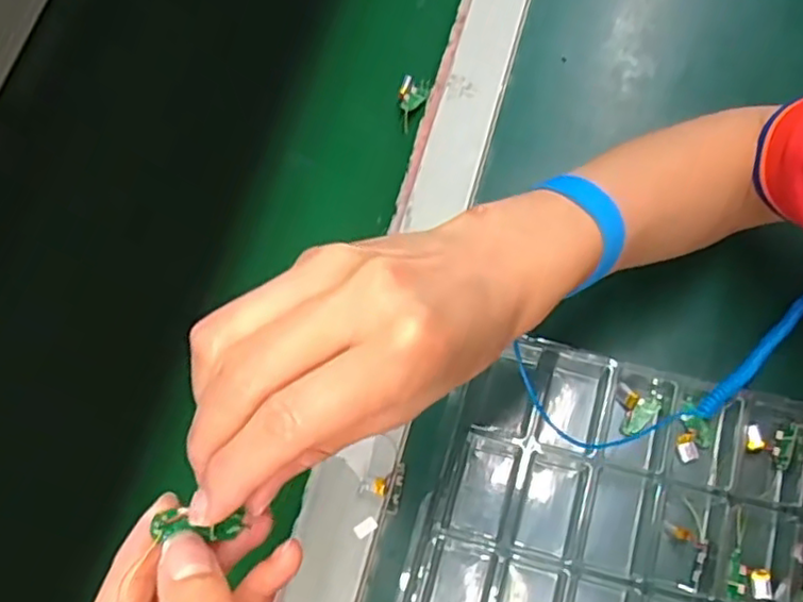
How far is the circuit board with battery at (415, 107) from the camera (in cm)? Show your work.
Opposite edges: (425, 82), (406, 134)
Real span ≈ 3.8 cm
Apparent span = √((425 - 406)² + (134 - 82)²) = 55 px
Focal length ≈ 700 px
Depth = focal length × real span / apparent span = 700 × 3.8 / 55 = 48.4 cm
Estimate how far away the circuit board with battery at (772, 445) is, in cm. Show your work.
Opposite edges: (743, 443), (802, 443)
Real span ≈ 3.4 cm
Apparent span = 802 - 743 = 59 px
Depth = focal length × real span / apparent span = 700 × 3.4 / 59 = 40.3 cm
